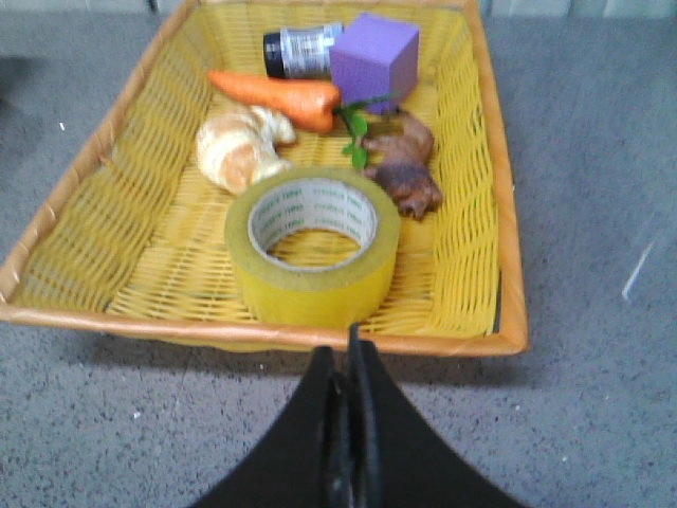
Prompt: By the rule that equal-sized things look smaller with distance, which of two equal-sized objects at these positions would seem largest, the orange carrot or the tape? Answer in JSON.
Response: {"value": "the tape"}

Prompt: If the left side of the image is trimmed away right up to the gripper, is the small bottle at (x=294, y=52) removed? Answer in JSON.
Response: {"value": "yes"}

